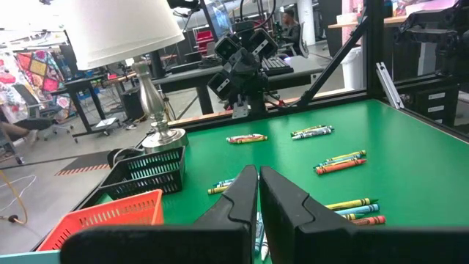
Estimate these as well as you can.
| required lateral move for the orange crayon at column 321, row 169 | Right. |
| required end effector move to reach the orange tray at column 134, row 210 | Left 17 centimetres, then down 18 centimetres, then forward 21 centimetres. |
| the yellow crayon at column 362, row 152 lateral side relative to the gripper | Right. |
